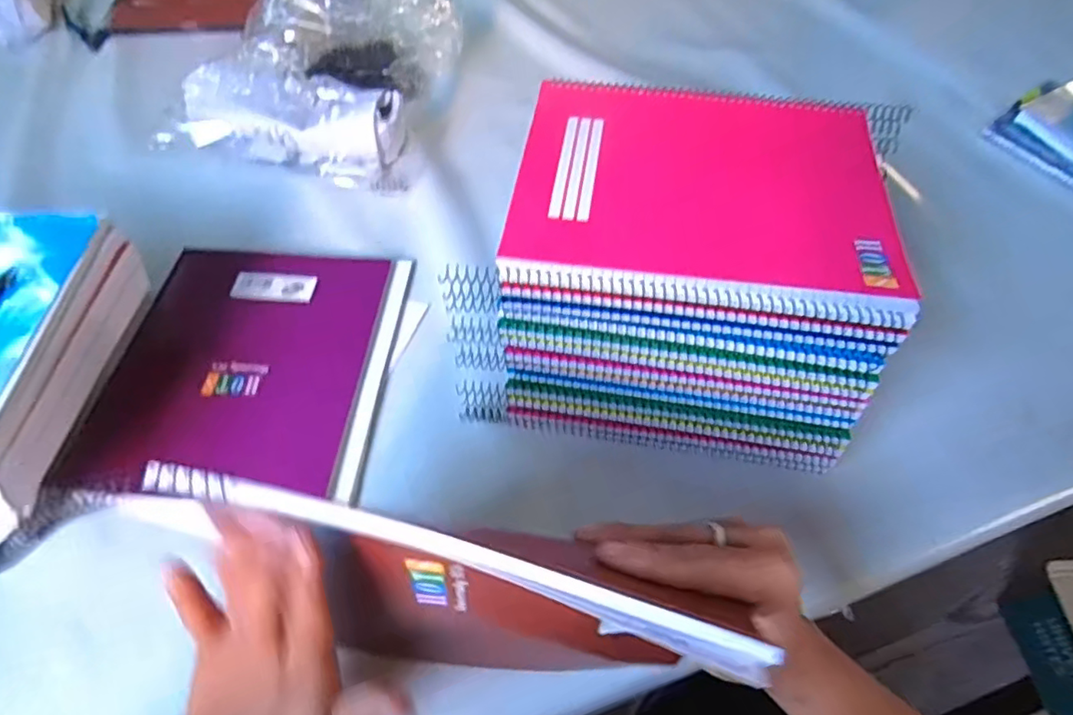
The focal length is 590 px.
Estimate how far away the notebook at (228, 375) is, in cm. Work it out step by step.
Opposite edges: (45, 483), (412, 264)
Actual span ≈ 35.2 cm
Span in the image = √((412 − 45)² + (483 − 264)²) = 427 px
Depth = focal length × actual span ÷ span in the image = 590 × 35.2 ÷ 427 = 48.6 cm
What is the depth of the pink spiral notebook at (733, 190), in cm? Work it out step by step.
Opposite edges: (500, 239), (920, 294)
Actual span ≈ 29.2 cm
Span in the image = √((920 − 500)² + (294 − 239)²) = 424 px
Depth = focal length × actual span ÷ span in the image = 590 × 29.2 ÷ 424 = 40.6 cm
